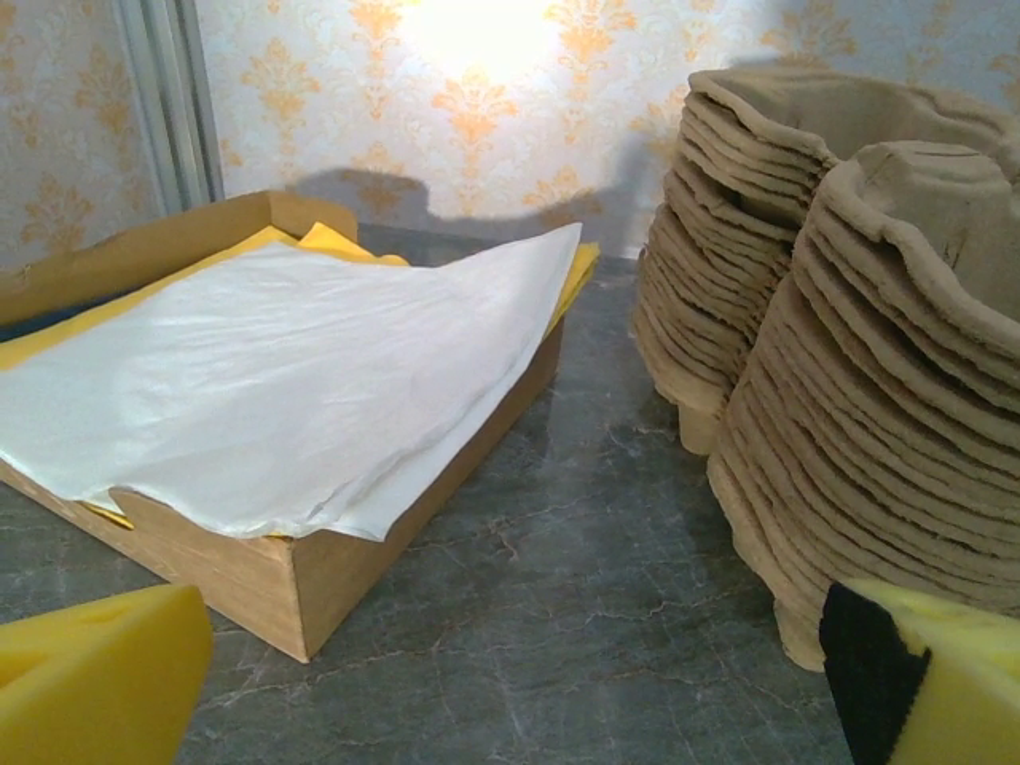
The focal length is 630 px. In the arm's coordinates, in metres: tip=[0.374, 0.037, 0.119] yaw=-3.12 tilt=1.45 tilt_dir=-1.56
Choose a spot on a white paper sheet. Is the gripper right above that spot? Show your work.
White paper sheet: at (292, 391)
Where the gripper would land: below the image
Gap right in the image ≈ -0.073 m
Gap up in the image ≈ 0.126 m
Image right, in the arm's axes = (cos(yaw), sin(yaw)) = (cos(-3.12), sin(-3.12)) = (-1.000, -0.022)
Image up, in the arm's axes = (-sin(yaw), cos(yaw)) = (0.022, -1.000)
Move = gap right * image right + gap up * image up = -0.073 * (-1.000, -0.022) + 0.126 * (0.022, -1.000) = (0.076, -0.124) m
New position = tip + move = (0.374, 0.037) + (0.076, -0.124) = (0.450, -0.087) m
Length of the move = sqrt(0.076^2 + (-0.124)^2) = 0.145 m
Lined up (within 0.02 m)? 0.145 >= 0.02, so no
